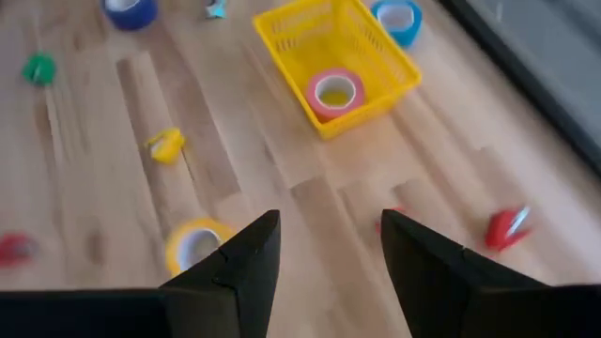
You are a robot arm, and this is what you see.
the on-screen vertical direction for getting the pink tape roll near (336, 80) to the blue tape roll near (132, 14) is up
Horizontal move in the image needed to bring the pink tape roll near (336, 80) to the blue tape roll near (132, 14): left.
